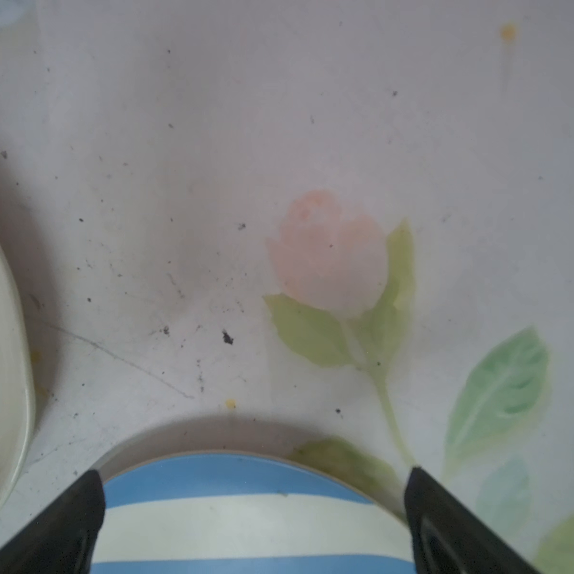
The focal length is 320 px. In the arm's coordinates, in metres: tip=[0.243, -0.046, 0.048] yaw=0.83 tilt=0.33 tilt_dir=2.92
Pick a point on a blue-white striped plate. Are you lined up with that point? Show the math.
Blue-white striped plate: at (210, 513)
Going straight down, the gripper lands at: (266, 414)
Gap right in the image ≈ -0.025 m
Gap up in the image ≈ -0.046 m
Image right, in the arm's axes = (cos(yaw), sin(yaw)) = (cos(0.83), sin(0.83)) = (0.675, 0.738)
Image up, in the arm's axes = (-sin(yaw), cos(yaw)) = (-0.738, 0.675)
Move = gap right × image right + gap up × image up = -0.025 × (0.675, 0.738) + (-0.046) × (-0.738, 0.675) = (0.017, -0.050) m
Goal = tip + move = (0.243, -0.046) + (0.017, -0.050) = (0.260, -0.096) m
Distance to move = √(0.017² + (-0.050)²) = 0.053 m
Lined up (within 0.02 m)? 0.053 ≥ 0.02, so no
